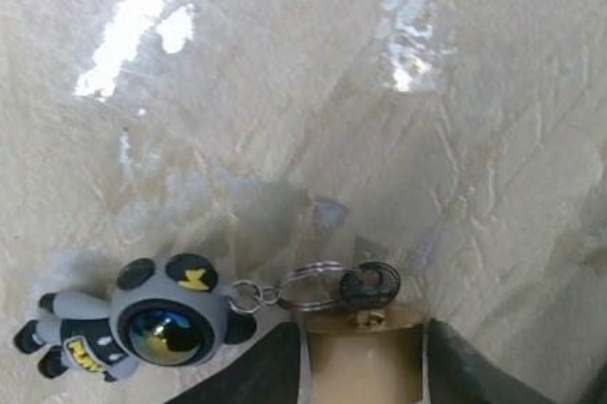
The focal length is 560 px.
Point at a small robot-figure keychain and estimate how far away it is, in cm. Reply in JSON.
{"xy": [171, 316], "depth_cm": 12.0}
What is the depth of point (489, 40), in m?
0.127
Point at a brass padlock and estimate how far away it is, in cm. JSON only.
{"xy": [364, 351], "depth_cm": 13.7}
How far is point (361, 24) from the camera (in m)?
0.123
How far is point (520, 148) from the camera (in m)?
0.137
